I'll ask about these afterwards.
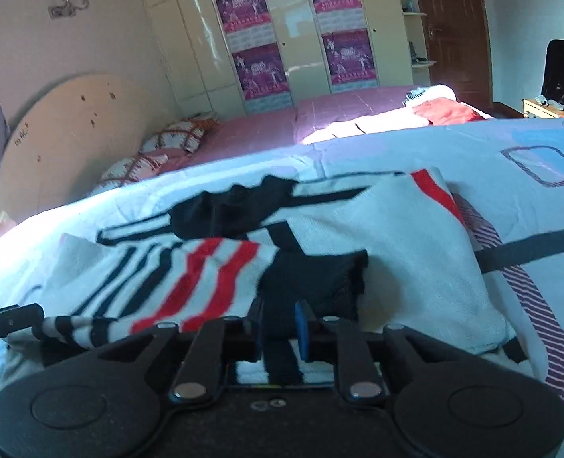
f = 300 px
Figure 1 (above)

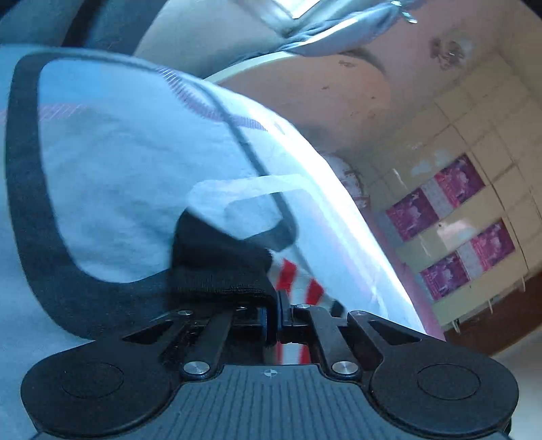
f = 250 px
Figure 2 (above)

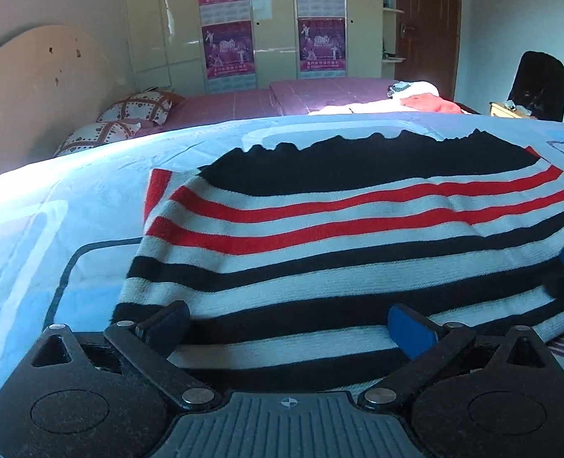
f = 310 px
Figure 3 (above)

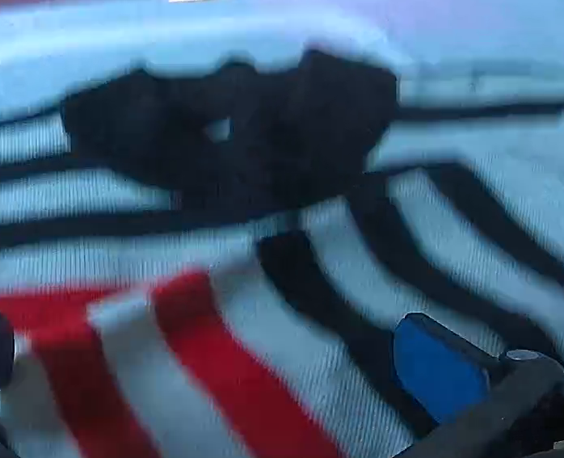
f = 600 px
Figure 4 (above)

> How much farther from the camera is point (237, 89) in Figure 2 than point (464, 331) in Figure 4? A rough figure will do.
45 centimeters.
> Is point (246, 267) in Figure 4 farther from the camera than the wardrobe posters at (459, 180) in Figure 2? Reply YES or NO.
NO.
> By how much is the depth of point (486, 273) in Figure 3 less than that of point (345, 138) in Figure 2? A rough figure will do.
134 centimeters.
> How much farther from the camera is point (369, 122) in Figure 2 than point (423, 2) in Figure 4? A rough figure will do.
109 centimeters.
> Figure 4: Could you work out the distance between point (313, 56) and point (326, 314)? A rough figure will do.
16 centimeters.
